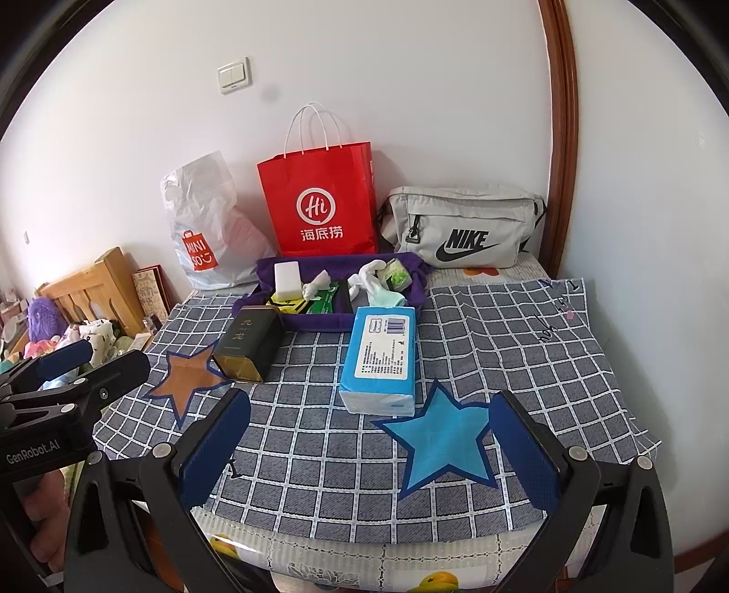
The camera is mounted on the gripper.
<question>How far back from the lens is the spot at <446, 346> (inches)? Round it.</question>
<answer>17 inches</answer>
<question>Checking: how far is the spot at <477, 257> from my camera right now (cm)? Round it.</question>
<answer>57 centimeters</answer>
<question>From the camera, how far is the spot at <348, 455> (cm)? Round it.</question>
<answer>31 centimeters</answer>
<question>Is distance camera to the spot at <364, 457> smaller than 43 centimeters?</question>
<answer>Yes</answer>
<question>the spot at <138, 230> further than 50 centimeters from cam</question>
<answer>Yes</answer>
